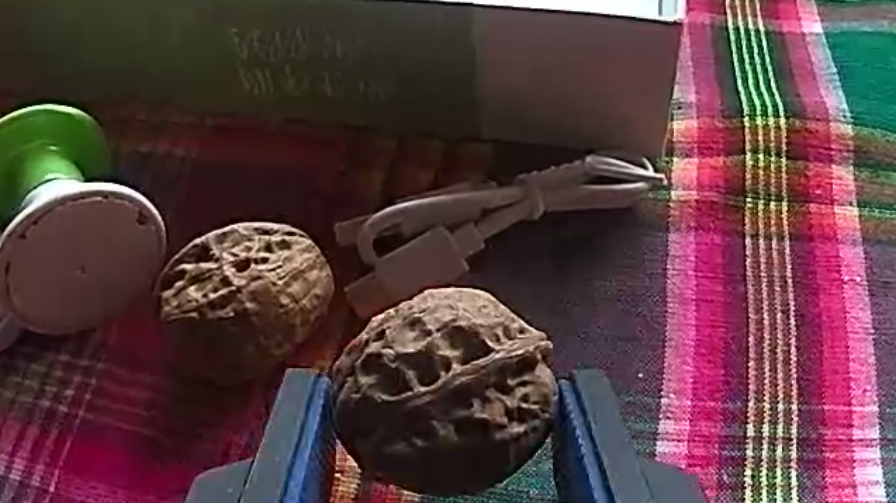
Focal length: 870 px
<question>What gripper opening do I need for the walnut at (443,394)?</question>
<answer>3.0 cm</answer>
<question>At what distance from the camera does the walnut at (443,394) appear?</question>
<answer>10.8 cm</answer>
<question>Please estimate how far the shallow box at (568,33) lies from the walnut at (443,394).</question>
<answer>7.3 cm</answer>
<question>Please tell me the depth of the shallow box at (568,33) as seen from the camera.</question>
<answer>15.2 cm</answer>
